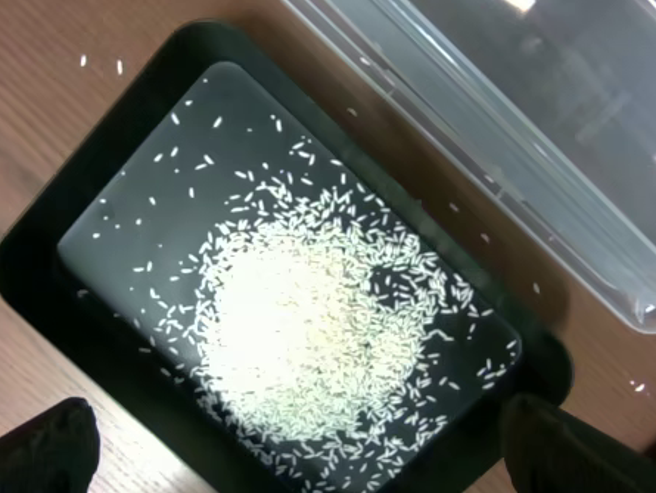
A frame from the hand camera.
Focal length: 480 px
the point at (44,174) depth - 27 cm
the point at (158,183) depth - 27 cm
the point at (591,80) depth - 27 cm
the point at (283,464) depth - 29 cm
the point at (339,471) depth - 29 cm
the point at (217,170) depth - 27 cm
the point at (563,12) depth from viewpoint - 26 cm
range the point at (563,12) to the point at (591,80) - 4 cm
